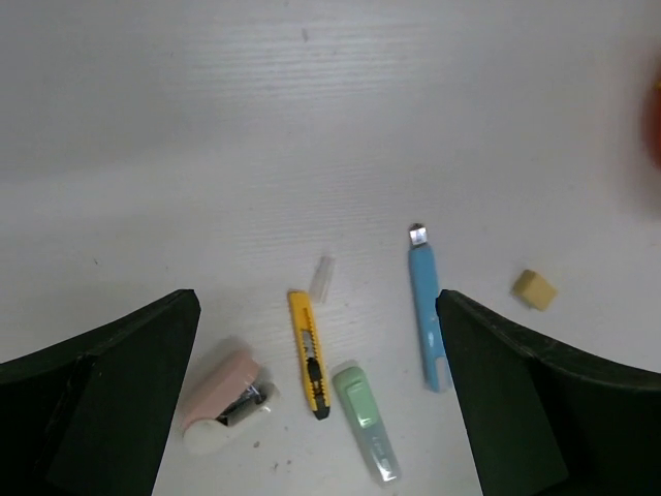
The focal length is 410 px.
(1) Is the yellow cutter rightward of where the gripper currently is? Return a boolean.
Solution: false
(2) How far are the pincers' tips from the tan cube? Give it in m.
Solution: about 0.252 m
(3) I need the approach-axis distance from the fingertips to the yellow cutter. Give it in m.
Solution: about 0.046 m
